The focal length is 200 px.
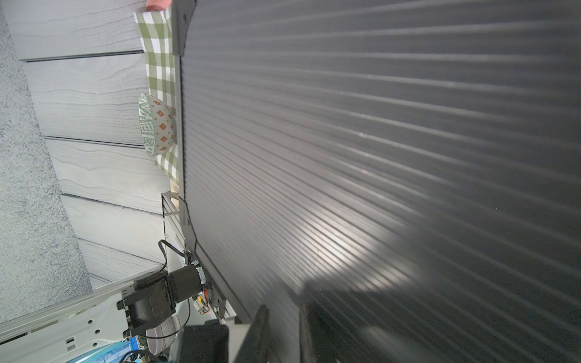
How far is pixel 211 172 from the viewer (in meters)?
0.139

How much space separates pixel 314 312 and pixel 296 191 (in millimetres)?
51

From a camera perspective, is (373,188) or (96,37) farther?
(96,37)

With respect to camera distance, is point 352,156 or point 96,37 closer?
point 352,156

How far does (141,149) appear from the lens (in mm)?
483

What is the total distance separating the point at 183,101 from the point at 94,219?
69.0 cm

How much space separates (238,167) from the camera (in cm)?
11.3

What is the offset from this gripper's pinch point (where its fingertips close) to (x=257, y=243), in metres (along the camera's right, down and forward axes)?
(-0.017, -0.021, 0.020)

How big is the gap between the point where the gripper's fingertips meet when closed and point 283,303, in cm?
1.5

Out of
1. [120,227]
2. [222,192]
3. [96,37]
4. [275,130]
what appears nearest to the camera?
[275,130]

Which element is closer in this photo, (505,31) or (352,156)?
(505,31)

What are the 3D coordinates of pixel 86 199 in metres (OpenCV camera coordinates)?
(-0.572, 0.032, 0.578)

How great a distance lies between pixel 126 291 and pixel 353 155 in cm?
44.9

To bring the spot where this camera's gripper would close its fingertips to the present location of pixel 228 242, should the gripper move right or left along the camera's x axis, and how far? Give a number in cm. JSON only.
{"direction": "left", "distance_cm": 4.2}

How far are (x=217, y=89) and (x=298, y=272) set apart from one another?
10.1cm

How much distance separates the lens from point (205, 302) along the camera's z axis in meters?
0.410

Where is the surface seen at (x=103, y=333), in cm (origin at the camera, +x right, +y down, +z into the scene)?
(-29.6, 21.8, 32.5)

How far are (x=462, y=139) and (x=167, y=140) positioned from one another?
17.83 inches

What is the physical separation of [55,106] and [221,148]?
2.055ft

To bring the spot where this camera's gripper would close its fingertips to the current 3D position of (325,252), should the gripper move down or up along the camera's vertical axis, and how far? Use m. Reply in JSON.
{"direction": "up", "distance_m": 0.026}

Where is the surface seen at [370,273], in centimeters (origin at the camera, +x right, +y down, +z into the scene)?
(2.8, 2.7, 6.9)

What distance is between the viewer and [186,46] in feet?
0.437

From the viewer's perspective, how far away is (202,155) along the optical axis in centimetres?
14.5

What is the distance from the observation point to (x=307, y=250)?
0.088 m

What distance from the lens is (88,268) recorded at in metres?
0.711

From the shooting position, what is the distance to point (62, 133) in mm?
502

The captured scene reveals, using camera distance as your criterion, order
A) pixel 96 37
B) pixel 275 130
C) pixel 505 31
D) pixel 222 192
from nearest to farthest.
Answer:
pixel 505 31, pixel 275 130, pixel 222 192, pixel 96 37
